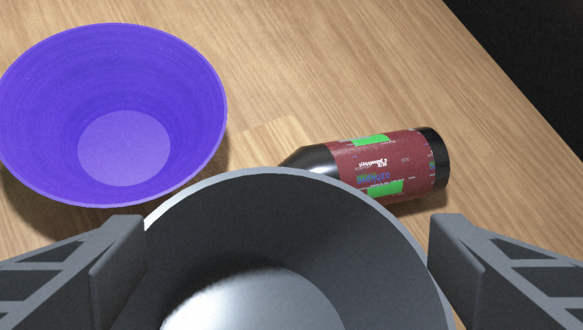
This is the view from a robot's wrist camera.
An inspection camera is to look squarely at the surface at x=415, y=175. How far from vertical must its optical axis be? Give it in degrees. 43
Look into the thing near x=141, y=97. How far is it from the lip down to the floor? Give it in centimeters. 6
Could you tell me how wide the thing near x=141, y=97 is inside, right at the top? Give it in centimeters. 17
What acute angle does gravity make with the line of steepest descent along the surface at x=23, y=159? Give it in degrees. 35
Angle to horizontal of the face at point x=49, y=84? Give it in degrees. 55
